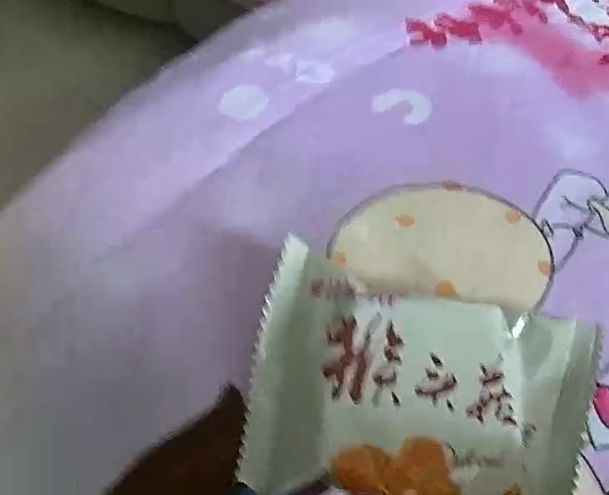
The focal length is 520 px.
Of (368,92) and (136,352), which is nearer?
(136,352)

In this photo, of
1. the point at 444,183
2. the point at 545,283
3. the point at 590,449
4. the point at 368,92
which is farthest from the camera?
the point at 368,92

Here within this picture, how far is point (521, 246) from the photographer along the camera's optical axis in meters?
0.150

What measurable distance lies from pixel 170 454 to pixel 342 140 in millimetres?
116

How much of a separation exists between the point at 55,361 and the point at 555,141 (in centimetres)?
18.8

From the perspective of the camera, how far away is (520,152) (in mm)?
173

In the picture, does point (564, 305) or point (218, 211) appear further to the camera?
point (218, 211)

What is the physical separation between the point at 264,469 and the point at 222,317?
4.7 centimetres

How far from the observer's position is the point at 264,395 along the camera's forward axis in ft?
0.394

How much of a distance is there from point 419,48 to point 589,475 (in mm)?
179

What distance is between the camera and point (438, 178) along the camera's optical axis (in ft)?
0.548

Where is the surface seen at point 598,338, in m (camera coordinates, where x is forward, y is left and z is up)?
(0.123, -0.080, -0.023)

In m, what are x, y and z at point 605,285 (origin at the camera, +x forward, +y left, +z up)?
(0.141, -0.093, -0.009)

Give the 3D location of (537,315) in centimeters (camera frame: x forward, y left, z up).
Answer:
(13.3, -6.5, -1.8)

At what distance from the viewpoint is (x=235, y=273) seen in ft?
0.504

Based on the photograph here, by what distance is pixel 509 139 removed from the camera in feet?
0.582

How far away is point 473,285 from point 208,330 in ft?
0.254

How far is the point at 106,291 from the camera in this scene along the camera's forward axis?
0.155 metres

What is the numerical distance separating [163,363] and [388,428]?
0.219 feet

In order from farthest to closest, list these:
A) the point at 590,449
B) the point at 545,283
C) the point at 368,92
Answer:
1. the point at 368,92
2. the point at 545,283
3. the point at 590,449

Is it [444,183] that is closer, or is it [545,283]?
[545,283]

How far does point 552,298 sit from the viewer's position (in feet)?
0.458

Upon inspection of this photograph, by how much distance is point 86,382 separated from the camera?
0.139m
